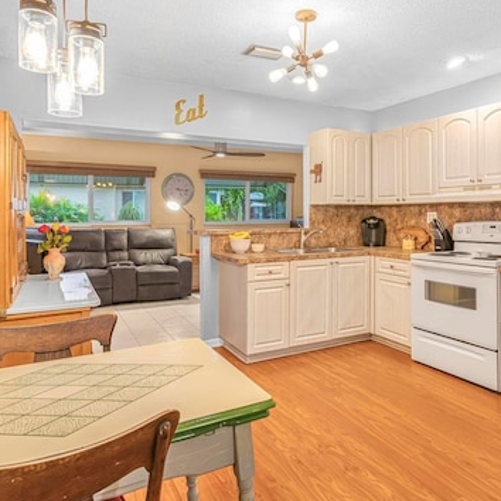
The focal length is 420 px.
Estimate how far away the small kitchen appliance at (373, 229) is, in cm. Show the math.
Edge pixels: (373, 215), (373, 247)
Actual span: about 34.3 cm
Apparent span = 247 - 215 = 32 px
Distance = focal length * actual span / apparent span = 420 * 34.3 / 32 = 450.2 cm
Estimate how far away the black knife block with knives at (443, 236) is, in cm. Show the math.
Edge pixels: (437, 217), (443, 251)
Actual span: about 30.8 cm
Apparent span = sqrt((443 - 437)^2 + (251 - 217)^2) = 35 px
Distance = focal length * actual span / apparent span = 420 * 30.8 / 35 = 369.6 cm
